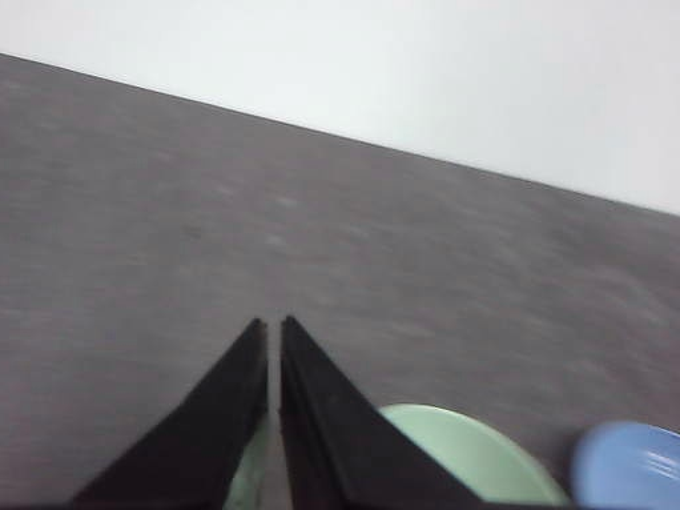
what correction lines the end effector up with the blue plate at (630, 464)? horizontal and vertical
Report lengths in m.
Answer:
0.256 meters to the right, 0.268 meters down.
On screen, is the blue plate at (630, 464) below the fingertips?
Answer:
Yes.
